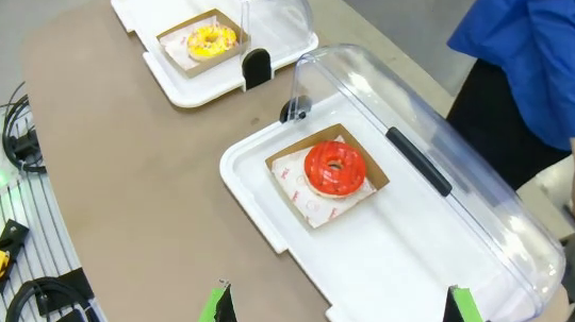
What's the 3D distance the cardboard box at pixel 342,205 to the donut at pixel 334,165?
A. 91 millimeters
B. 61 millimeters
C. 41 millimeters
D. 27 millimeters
B. 61 millimeters
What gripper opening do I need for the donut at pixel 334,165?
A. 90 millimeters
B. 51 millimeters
A. 90 millimeters
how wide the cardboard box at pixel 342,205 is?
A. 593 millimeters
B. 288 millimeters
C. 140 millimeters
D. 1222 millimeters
C. 140 millimeters
